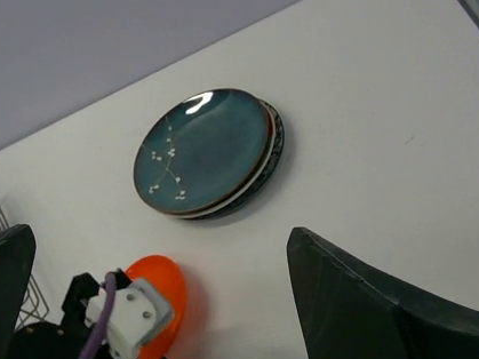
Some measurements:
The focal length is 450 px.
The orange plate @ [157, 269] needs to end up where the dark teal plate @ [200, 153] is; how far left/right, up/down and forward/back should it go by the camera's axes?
Right by 6.1 centimetres, up by 15.5 centimetres and forward by 6.9 centimetres
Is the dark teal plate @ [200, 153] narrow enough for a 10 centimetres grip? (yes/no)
No
